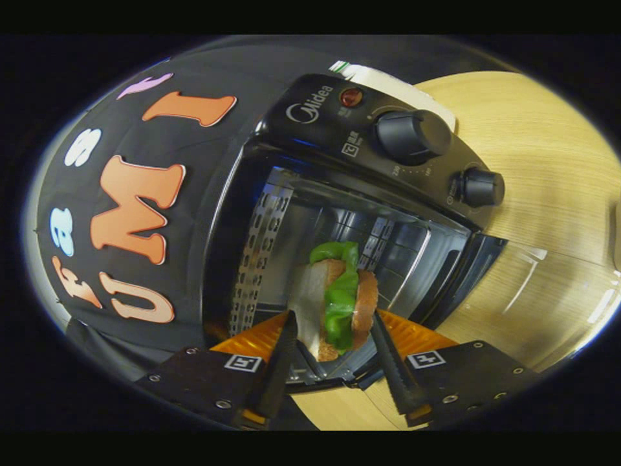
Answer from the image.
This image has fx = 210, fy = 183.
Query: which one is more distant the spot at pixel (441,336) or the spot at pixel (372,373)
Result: the spot at pixel (372,373)
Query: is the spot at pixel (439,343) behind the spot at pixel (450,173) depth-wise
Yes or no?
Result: no
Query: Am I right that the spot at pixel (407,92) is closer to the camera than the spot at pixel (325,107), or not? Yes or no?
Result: no
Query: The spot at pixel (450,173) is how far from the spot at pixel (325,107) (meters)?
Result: around 0.091 meters
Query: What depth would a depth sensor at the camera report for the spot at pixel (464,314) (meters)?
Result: around 0.140 meters
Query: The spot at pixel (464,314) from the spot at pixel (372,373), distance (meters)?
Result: around 0.132 meters
